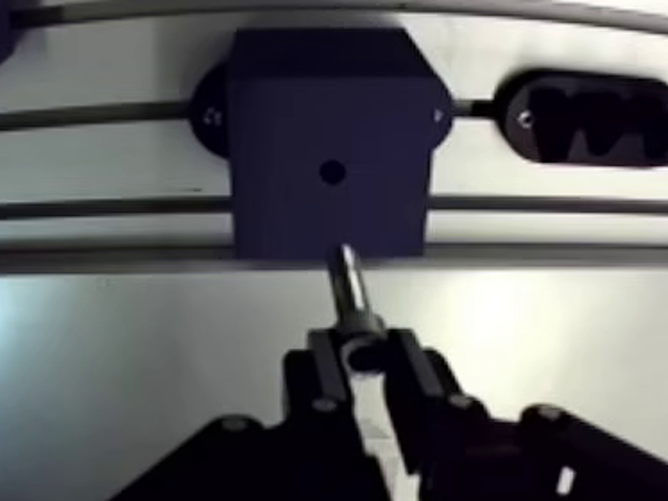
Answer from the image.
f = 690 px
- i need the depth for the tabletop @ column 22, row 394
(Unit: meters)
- approximately 0.378 m
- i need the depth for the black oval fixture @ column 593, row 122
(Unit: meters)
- approximately 0.285 m
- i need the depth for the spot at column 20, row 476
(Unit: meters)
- approximately 0.420 m
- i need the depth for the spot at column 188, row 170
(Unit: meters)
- approximately 0.321 m
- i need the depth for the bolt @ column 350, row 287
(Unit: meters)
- approximately 0.193 m
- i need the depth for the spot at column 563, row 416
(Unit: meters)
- approximately 0.136 m
